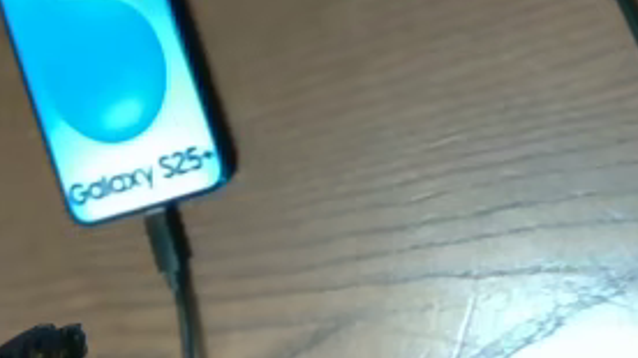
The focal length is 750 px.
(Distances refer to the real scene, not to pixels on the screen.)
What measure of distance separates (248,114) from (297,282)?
66 millimetres

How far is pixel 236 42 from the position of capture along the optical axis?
0.28 meters

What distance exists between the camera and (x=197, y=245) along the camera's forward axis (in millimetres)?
306

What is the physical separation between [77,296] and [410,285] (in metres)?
0.14

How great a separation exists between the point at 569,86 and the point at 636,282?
2.74 inches

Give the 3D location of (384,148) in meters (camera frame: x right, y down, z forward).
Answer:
(0.024, -0.011, 0.267)

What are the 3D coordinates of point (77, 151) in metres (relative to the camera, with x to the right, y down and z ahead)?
(-0.093, -0.012, 0.309)

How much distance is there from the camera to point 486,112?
9.86 inches

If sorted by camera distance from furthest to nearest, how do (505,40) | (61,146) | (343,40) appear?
(61,146)
(343,40)
(505,40)

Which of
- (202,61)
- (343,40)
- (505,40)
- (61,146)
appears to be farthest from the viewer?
(61,146)

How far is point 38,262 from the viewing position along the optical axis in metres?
0.34

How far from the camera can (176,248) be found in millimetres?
306

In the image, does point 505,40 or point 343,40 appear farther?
point 343,40

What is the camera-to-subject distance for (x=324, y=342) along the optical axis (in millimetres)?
293

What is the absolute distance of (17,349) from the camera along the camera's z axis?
92mm

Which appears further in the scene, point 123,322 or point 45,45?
point 123,322

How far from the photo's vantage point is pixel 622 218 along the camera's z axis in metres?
0.24

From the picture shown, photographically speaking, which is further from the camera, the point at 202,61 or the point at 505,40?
the point at 202,61

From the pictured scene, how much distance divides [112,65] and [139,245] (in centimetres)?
7.3

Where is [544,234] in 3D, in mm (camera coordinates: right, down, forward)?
(77, 19, 252)

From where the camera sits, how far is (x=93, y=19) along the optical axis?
0.959 feet

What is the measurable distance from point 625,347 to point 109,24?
219 mm
